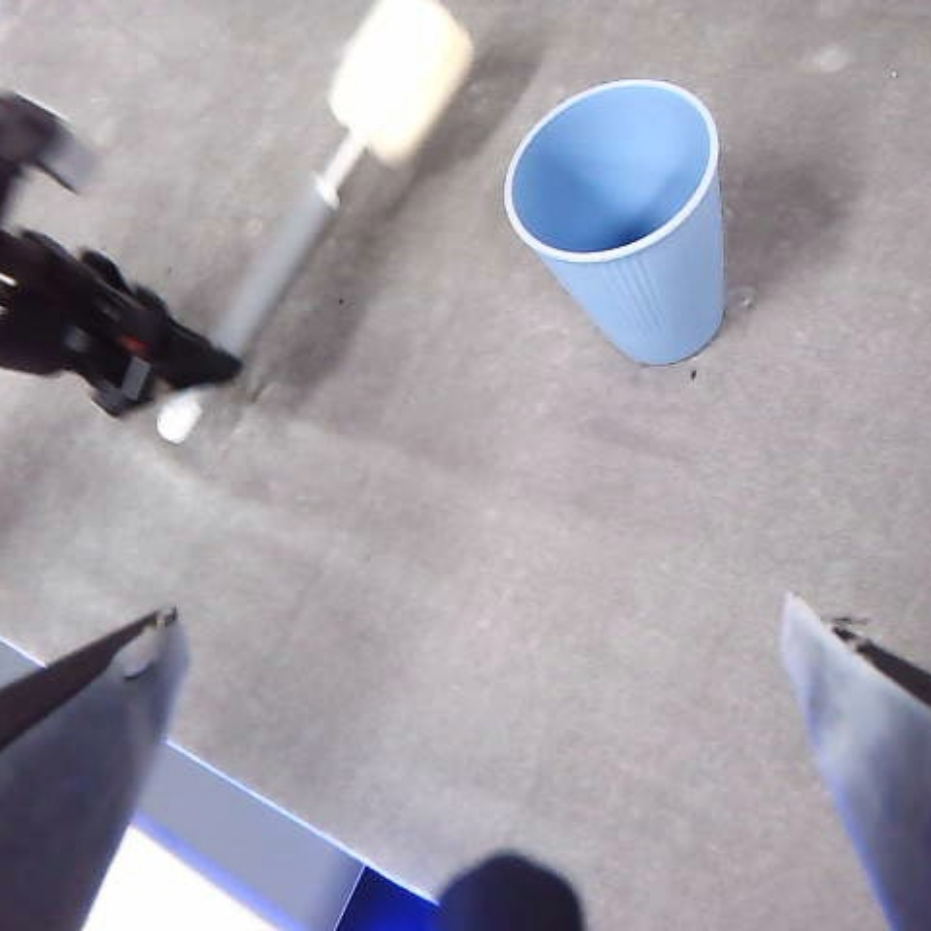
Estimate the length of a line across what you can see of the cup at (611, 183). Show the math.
Physical size ≈ 11.3 cm
Edge pixels: (607, 84), (620, 352)
Size in the image = √((620 − 607)² + (352 − 84)²) = 268 px
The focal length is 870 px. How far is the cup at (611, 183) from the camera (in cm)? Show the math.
Distance = focal length × physical size / size in the image = 870 × 11.3 / 268 = 36.7 cm
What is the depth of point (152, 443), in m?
0.518
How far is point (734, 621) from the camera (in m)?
0.356
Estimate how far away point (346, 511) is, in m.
0.449
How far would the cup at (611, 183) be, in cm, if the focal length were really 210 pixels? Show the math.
Distance = focal length × physical size / size in the image = 210 × 11.3 / 268 = 8.9 cm
